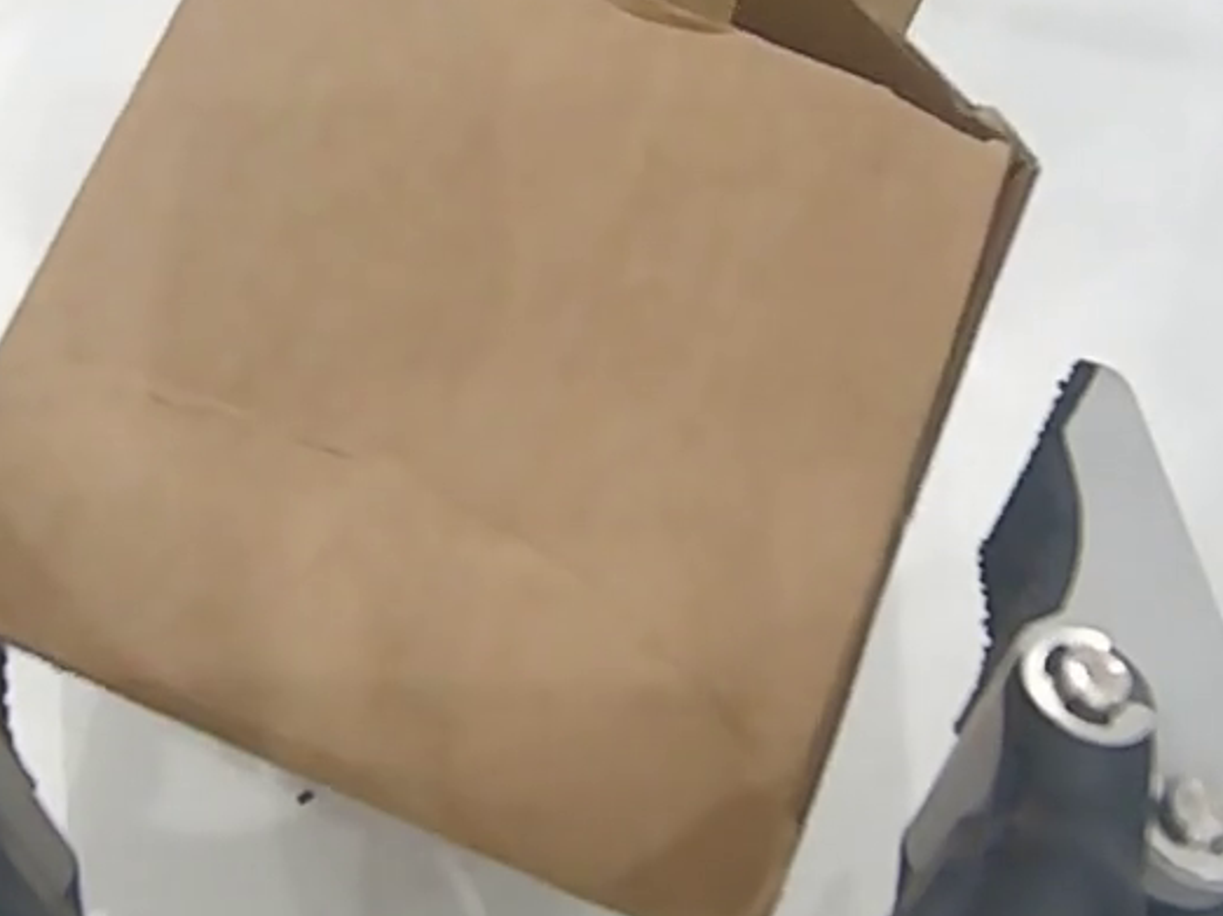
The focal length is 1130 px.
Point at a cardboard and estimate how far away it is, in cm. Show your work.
Pixel: (467, 390)
Endpoints: (95, 165), (904, 512)
Apparent size = sqrt((904 - 95)^2 + (512 - 165)^2) = 880 px
True size ≈ 8.0 cm
Distance = focal length * true size / apparent size = 1130 * 8.0 / 880 = 10.3 cm
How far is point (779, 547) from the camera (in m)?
0.099
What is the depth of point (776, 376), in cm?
10.2
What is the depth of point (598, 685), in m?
0.096
